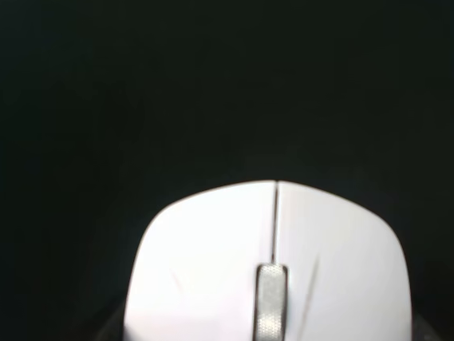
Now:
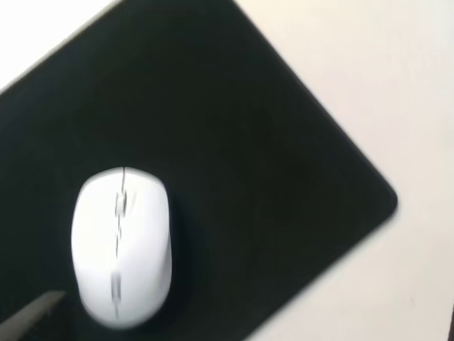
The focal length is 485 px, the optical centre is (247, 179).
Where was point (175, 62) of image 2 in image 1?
out of view
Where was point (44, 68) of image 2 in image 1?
out of view
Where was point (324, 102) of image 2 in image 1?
out of view
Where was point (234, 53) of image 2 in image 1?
out of view
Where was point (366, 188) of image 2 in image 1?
out of view
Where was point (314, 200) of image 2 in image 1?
out of view
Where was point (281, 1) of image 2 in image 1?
out of view
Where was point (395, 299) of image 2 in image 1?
out of view
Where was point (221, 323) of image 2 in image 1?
out of view
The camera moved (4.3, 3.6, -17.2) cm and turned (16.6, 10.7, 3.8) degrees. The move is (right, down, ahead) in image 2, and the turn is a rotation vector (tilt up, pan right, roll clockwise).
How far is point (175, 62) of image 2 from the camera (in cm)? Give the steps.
Match in image 1: out of view, so can't triangulate
Depth ≈ 36.4 cm
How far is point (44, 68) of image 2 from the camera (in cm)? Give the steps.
Match in image 1: out of view, so can't triangulate
Depth ≈ 35.2 cm
